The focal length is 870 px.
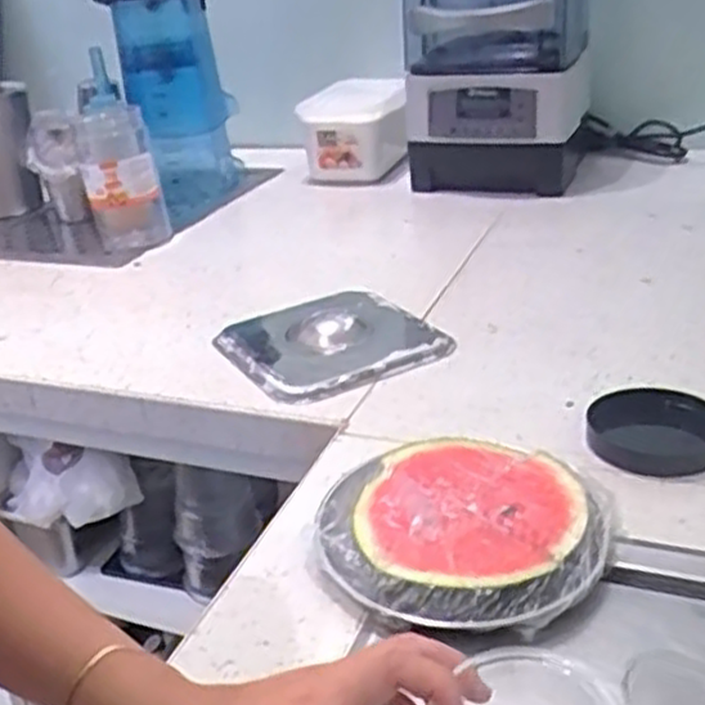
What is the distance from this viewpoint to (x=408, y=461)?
542 mm

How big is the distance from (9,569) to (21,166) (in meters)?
0.932

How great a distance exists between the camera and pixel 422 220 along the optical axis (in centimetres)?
106.1

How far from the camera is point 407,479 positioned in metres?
0.532

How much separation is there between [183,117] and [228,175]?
118 mm

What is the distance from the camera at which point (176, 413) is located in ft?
2.281

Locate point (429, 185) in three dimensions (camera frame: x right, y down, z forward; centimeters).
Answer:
(9.9, -21.6, 112.2)

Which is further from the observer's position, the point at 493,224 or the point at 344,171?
the point at 344,171

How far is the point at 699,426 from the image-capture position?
595mm

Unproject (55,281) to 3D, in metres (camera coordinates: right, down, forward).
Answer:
(-0.336, -0.081, 0.975)

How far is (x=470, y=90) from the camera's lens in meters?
1.099

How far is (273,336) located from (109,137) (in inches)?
17.31

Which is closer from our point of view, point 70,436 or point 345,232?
point 70,436

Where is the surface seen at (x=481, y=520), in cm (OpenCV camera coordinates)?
(7.4, 9.6, 49.5)

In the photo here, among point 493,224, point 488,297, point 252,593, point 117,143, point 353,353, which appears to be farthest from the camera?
point 117,143

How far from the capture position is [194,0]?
1142mm

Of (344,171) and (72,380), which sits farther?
(344,171)

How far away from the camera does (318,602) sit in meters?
0.477

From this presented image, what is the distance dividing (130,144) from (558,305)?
567 mm

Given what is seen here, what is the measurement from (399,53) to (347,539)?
0.742 metres

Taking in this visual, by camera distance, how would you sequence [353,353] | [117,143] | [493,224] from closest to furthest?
[353,353] → [493,224] → [117,143]

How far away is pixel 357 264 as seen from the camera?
3.345 ft

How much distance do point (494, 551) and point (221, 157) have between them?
2.955 feet
